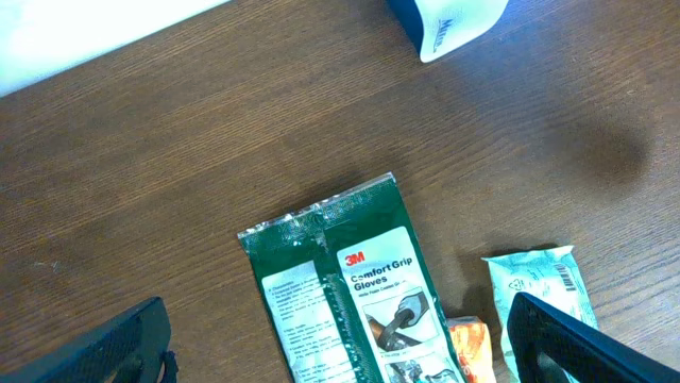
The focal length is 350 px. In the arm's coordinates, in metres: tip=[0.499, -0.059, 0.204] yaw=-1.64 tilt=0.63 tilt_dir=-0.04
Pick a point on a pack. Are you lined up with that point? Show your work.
Pack: pixel (355, 312)
Where the gripper would land, going straight down: (343, 274)
Gap right in the image ≈ 0.009 m
Gap up in the image ≈ -0.029 m
Image right, in the arm's axes = (cos(yaw), sin(yaw)) = (cos(-1.64), sin(-1.64)) = (-0.069, -0.998)
Image up, in the arm's axes = (-sin(yaw), cos(yaw)) = (0.998, -0.069)
Move = gap right × image right + gap up × image up = 0.009 × (-0.069, -0.998) + (-0.029) × (0.998, -0.069) = (-0.030, -0.007) m
New position = tip + move = (0.499, -0.059) + (-0.030, -0.007) = (0.469, -0.066) m
Distance to move = √((-0.030)² + (-0.007)²) = 0.031 m
Lined up (within 0.02 m)? 0.031 ≥ 0.02, so no
